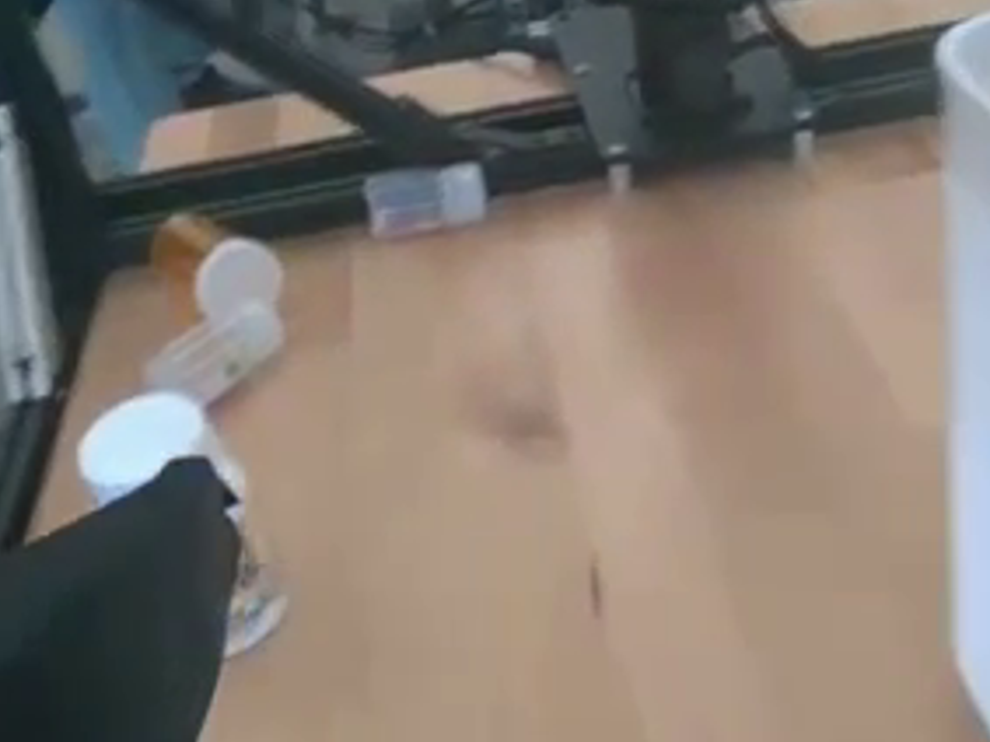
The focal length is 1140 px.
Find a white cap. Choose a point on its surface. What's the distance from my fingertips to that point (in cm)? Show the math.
Where the fingertips would meet: pixel (663, 517), depth ≈ 10.9 cm
White cap: pixel (239, 274), depth ≈ 56.8 cm
Ahead = object depth - fingertip depth = 56.8 - 10.9 = 45.9 cm
Right of the fingertips ≈ -16.7 cm
Down from the fingertips ≈ -4.3 cm
Straight-line distance = sqrt(ahead^2 + right^2 + down^2) = sqrt(45.9^2 + (-16.7)^2 + (-4.3)^2) = 49.0 cm
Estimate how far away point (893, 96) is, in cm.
66.0
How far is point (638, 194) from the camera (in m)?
0.63
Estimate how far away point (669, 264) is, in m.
0.58
